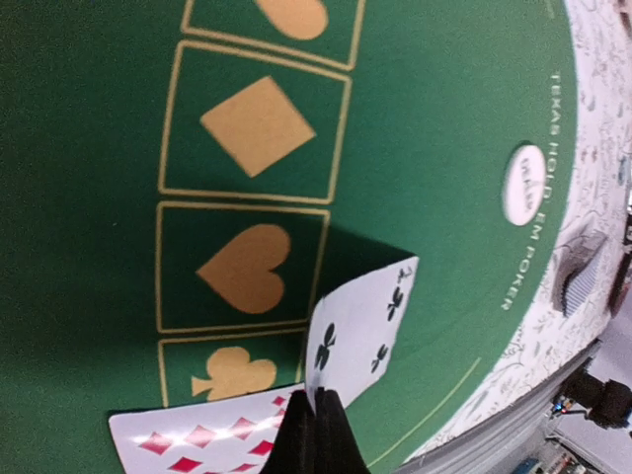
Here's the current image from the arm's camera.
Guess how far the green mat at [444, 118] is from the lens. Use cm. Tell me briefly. Close to 12.5 centimetres.
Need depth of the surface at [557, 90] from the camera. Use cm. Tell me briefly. I'd say 16.7 centimetres.
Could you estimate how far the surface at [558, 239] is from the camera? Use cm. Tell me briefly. 22.5 centimetres or so.
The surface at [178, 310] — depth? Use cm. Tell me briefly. Roughly 9.8 centimetres from the viewpoint.
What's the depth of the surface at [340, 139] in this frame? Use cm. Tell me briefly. The surface at [340, 139] sits about 10.7 centimetres away.
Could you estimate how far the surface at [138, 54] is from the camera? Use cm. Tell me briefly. Depth: 7.2 centimetres.
